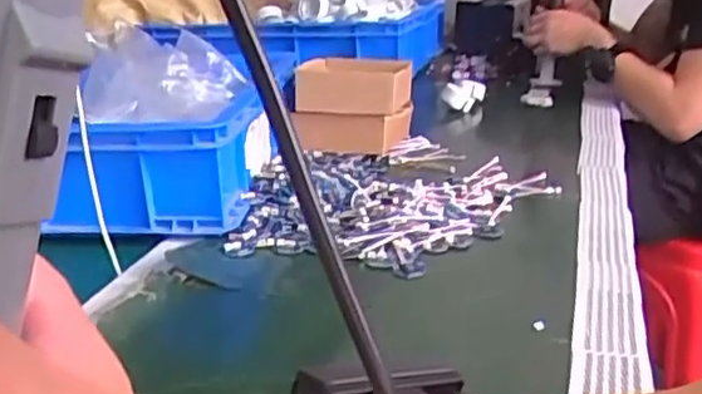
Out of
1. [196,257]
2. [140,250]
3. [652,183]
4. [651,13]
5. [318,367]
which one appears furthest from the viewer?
[651,13]

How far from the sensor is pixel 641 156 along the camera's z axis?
4.656 ft

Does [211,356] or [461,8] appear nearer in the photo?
[211,356]

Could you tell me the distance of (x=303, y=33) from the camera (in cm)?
145.0

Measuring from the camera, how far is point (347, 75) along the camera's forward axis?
107.2cm

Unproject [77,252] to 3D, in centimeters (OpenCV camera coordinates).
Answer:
(-28.5, 5.8, 80.0)

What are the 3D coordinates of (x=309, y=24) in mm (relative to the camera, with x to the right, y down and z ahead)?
(-79, -327, 1480)

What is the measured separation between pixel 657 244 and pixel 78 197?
3.576ft

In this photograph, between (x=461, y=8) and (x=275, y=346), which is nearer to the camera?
(x=275, y=346)

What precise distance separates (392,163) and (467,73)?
667mm

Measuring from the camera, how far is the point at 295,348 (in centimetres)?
59.5

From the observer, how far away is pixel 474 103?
4.400 ft

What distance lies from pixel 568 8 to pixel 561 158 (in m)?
0.562

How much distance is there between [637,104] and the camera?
52.33 inches

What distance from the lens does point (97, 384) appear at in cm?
17.8

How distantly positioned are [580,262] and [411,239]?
0.524 ft

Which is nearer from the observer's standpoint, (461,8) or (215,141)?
(215,141)

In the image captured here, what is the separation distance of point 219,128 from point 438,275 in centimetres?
25.1

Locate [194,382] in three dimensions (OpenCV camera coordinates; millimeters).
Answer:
(-111, 131, 543)

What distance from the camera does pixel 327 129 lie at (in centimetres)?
104.1

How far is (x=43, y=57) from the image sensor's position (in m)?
0.149

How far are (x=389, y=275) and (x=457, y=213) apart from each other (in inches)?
6.34

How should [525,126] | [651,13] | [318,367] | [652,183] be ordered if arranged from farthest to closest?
[651,13] > [652,183] > [525,126] > [318,367]
